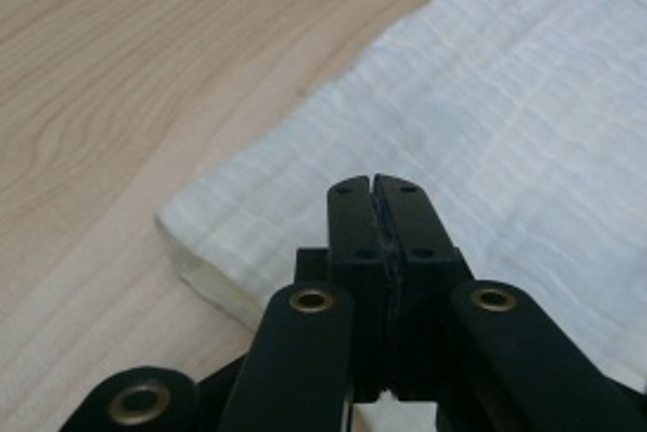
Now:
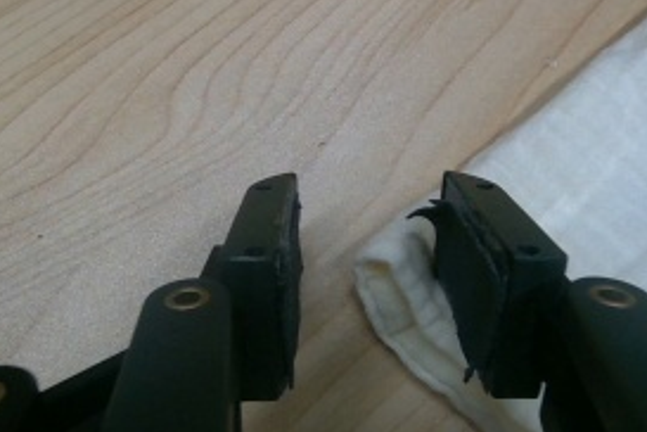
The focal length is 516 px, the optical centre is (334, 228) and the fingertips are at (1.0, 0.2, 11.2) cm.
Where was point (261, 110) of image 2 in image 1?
[100, 145]
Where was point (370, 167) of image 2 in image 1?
[175, 172]
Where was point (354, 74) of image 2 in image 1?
[165, 115]
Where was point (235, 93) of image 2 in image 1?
[82, 135]
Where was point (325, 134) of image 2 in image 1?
[144, 155]
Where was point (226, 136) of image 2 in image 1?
[76, 163]
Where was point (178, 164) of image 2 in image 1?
[42, 185]
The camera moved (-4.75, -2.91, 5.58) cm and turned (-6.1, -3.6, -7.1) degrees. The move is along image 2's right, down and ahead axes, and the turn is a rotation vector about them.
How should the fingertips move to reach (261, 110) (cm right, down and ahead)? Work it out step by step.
Match in image 1: (100, 145)
Lens distortion: small
With the camera's turn undone = (100, 145) rotated by (6.1, 3.6, 7.1) degrees = (148, 64)
Disparity in x = 148 - 261 = -113 px
Pixels from centre = 148 - 334 = -186 px
Depth = (focal length * move right - pixels from centre * move ahead) / disparity = (516 * (-4.75) - (-186) * 5.58) / (-113) = (-2451 - (-1037.88)) / (-113) = -1413.12 / (-113) = 12.5 cm
Right of the camera = (x - centre x) * depth / focal length = (261 - 334) * 12.5 / 516 = -1.8 cm
Down from the camera = (y - centre y) * depth / focal length = (110 - 228) * 12.5 / 516 = -2.9 cm
Offset = (right, down, depth) - fingertips = (-1.8, -2.9, 12.5) - (1.0, 0.2, 11.2) = (-2.8, -3.1, 1.3) cm
Between the fingers? no
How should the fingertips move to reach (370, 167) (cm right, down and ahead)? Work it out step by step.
Match in image 1: (175, 172)
Lens distortion: small
With the camera's turn undone = (175, 172) rotated by (6.1, 3.6, 7.1) degrees = (219, 100)
Disparity in x = 219 - 370 = -151 px
Pixels from centre = 219 - 334 = -115 px
Depth = (focal length * move right - pixels from centre * move ahead) / disparity = (516 * (-4.75) - (-115) * 5.58) / (-151) = (-2451 - (-641.7)) / (-151) = -1809.3 / (-151) = 12.0 cm
Right of the camera = (x - centre x) * depth / focal length = (370 - 334) * 12.0 / 516 = 0.8 cm
Down from the camera = (y - centre y) * depth / focal length = (167 - 228) * 12.0 / 516 = -1.4 cm
Offset = (right, down, depth) - fingertips = (0.8, -1.4, 12.0) - (1.0, 0.2, 11.2) = (-0.2, -1.6, 0.8) cm
Between the fingers? maybe
